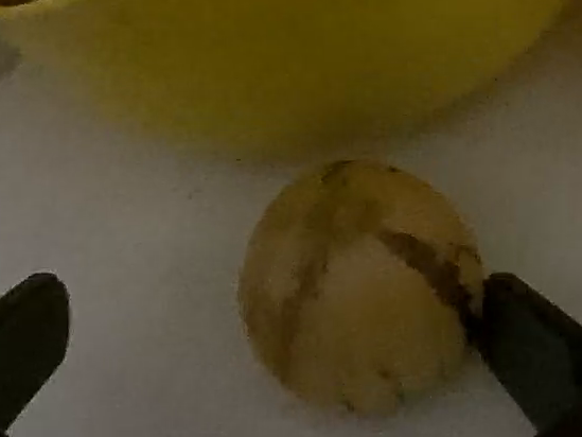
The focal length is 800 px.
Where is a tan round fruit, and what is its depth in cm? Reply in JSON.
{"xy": [358, 289], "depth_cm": 13.1}
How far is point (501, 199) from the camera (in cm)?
17.6
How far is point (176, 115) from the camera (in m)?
0.161
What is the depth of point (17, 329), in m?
0.111
